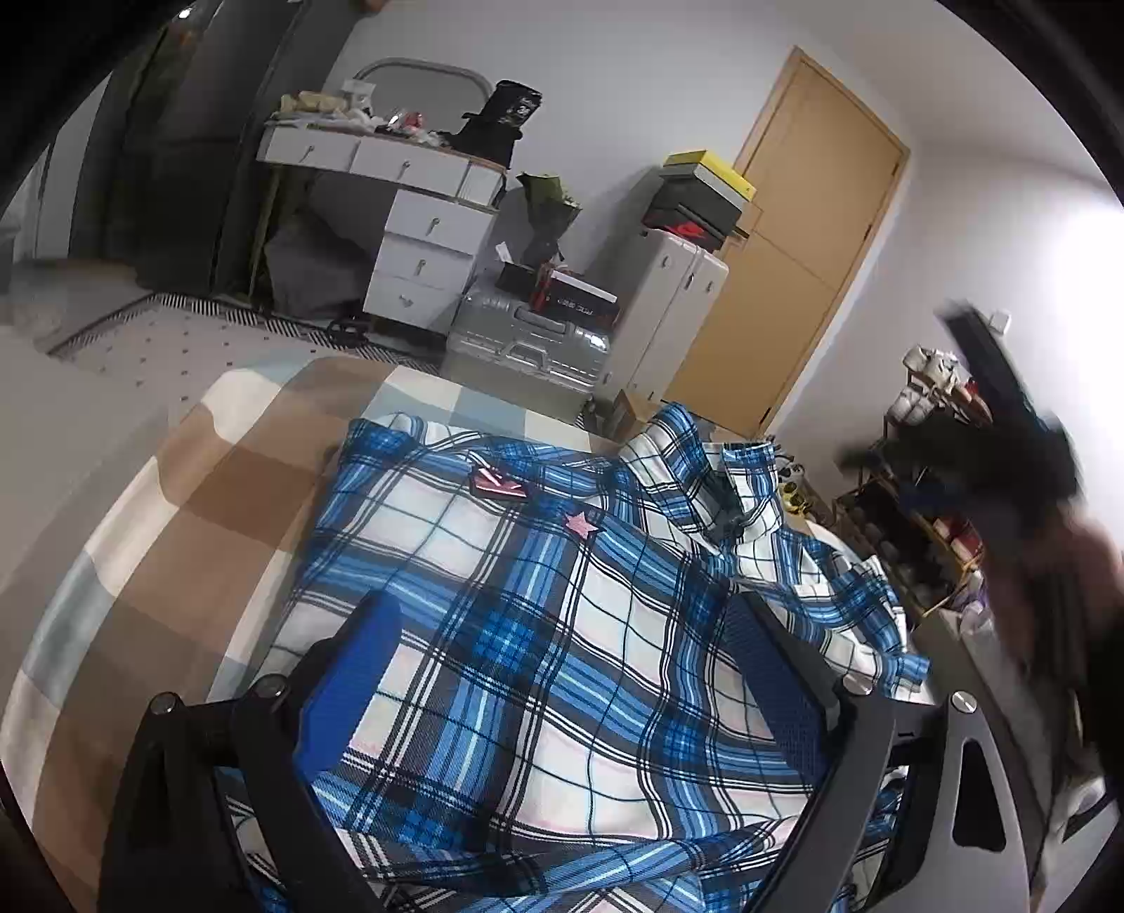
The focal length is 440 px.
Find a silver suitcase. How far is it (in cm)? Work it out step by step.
Position in the image: (520, 356)
Edge pixels: (452, 325), (596, 382)
Apparent size = sqrt((596 - 452)**2 + (382 - 325)**2) = 155 px
Physical size ~ 44.9 cm
Distance from the camera = focal length * physical size / apparent size = 440 * 44.9 / 155 = 127.5 cm
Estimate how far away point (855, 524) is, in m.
1.289
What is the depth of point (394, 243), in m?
1.151
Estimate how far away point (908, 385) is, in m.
1.135
